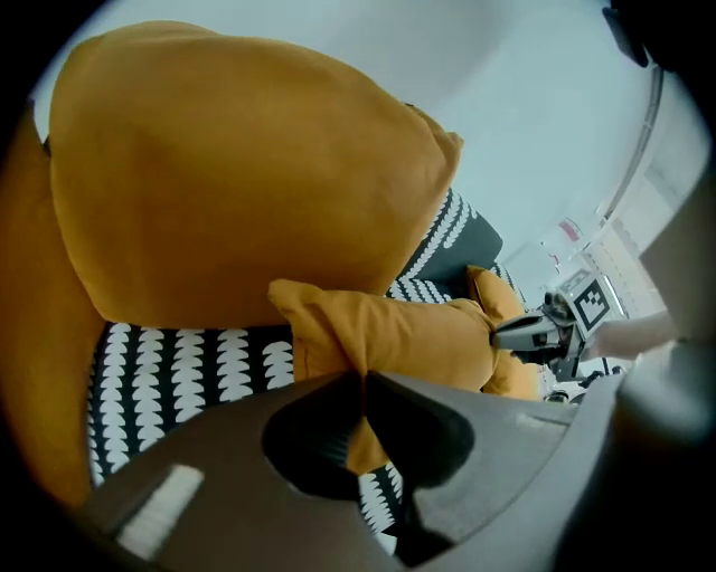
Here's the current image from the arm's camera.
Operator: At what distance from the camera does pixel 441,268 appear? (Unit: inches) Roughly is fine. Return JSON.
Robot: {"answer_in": 21}
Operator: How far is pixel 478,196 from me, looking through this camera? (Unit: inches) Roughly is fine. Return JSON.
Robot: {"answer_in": 18}
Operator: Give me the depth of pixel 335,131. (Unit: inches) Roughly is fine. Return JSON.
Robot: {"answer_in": 4}
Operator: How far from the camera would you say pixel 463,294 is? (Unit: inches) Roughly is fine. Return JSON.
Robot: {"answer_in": 25}
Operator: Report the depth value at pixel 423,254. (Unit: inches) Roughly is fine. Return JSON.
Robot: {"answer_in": 18}
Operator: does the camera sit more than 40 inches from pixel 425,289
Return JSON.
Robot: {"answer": false}
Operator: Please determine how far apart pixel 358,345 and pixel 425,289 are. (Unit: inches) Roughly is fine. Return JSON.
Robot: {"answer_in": 19}
